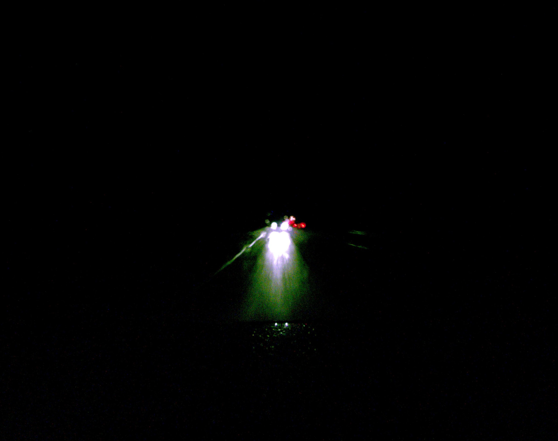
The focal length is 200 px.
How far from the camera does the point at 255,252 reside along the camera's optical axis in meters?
10.4

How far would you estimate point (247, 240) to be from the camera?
1471 centimetres

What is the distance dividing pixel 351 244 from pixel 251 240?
23.9 ft

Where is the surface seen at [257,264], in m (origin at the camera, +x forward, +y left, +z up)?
(7.61, 0.87, -1.62)

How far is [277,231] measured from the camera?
31.2 metres

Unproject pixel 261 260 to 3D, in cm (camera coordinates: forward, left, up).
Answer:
(844, 81, -161)

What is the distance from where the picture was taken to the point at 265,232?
84.8ft

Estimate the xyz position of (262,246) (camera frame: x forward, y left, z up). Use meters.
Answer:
(13.21, 1.19, -1.57)

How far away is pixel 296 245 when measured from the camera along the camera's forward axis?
1280cm

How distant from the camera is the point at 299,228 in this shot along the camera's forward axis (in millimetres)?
34693

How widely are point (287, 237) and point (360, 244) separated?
7.47 m

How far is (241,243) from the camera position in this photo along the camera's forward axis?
1240 cm

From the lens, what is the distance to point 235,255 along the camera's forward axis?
8.84 metres

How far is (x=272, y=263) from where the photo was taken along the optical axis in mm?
7813
